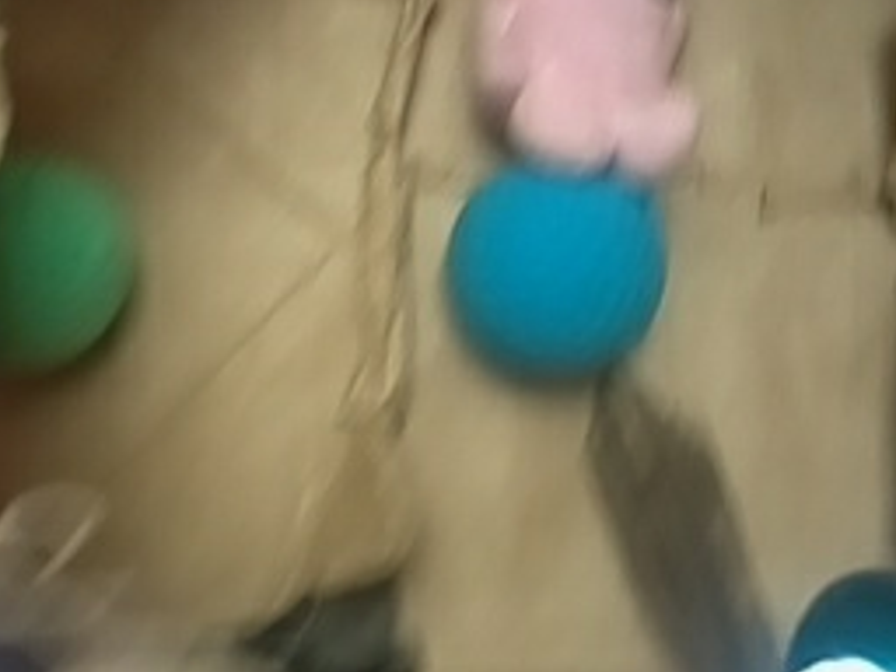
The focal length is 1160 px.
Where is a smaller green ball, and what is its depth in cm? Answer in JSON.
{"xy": [50, 260], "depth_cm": 21.0}
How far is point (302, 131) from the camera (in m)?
0.241
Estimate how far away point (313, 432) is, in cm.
23.2
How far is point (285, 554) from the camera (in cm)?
22.6
